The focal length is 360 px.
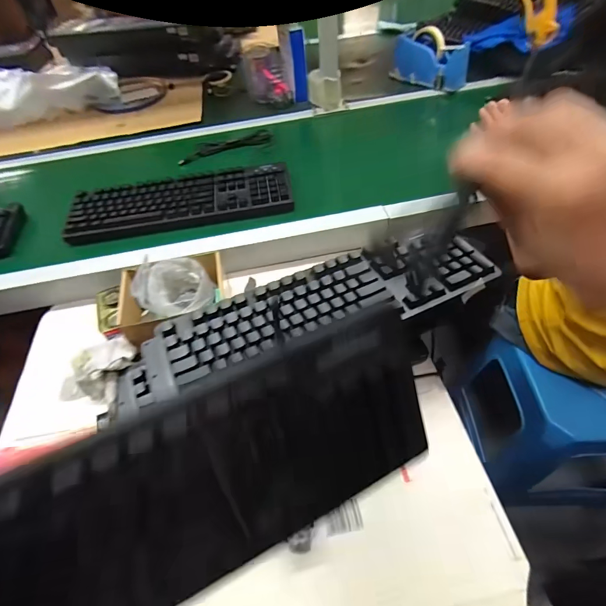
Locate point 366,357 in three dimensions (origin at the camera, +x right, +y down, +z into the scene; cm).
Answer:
(4.4, 3.8, 25.2)

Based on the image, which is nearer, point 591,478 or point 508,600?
point 508,600

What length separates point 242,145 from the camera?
0.859 metres

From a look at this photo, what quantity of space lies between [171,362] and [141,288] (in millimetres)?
191

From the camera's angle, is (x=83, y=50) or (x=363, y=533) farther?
(x=83, y=50)

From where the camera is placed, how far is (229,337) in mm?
435

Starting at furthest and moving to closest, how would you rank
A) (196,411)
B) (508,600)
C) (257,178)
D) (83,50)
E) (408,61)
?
(83,50) → (408,61) → (257,178) → (508,600) → (196,411)

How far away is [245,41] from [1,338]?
4.332 ft

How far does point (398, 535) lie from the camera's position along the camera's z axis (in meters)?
0.420

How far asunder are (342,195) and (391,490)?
35.27 inches

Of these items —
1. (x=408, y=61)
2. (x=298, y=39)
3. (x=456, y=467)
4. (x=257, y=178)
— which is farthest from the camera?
(x=408, y=61)

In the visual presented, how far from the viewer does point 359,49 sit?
4.157 feet

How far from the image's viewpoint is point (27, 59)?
131.5cm

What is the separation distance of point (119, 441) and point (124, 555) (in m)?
0.073

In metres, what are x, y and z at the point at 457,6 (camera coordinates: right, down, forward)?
(0.479, -0.919, 1.125)

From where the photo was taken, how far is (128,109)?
1.067 metres

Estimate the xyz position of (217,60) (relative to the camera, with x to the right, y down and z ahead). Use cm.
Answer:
(-26.9, -76.2, 114.4)

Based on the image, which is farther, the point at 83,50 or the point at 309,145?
the point at 83,50

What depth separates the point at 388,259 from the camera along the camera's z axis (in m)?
0.505

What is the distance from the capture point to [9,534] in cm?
18.1

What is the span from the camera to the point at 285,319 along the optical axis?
451 mm

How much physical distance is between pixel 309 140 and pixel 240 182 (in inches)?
16.35

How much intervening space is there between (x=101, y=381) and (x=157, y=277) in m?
0.178
